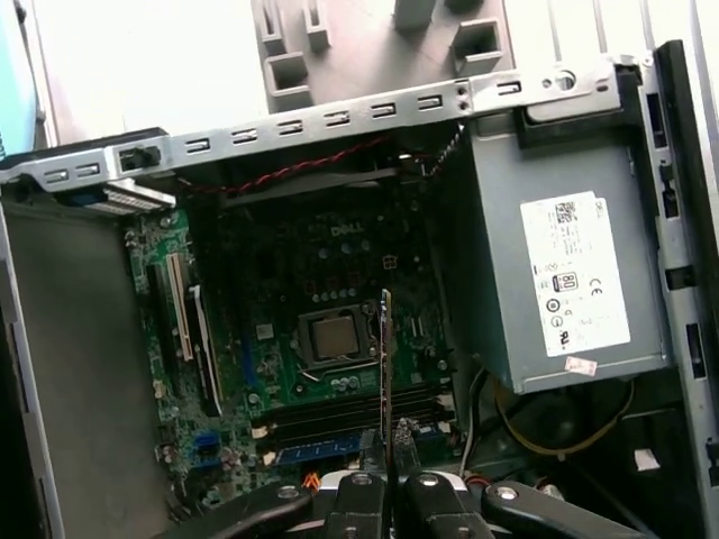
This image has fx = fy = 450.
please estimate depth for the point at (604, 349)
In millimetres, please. Approx. 221 mm.
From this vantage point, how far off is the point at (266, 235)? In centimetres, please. Approx. 36.3 cm.
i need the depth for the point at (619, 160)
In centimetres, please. Approx. 21.8 cm.
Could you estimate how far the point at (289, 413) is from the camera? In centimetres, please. Approx. 36.0 cm.
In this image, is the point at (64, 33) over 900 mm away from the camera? No.
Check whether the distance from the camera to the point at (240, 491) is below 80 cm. Yes.
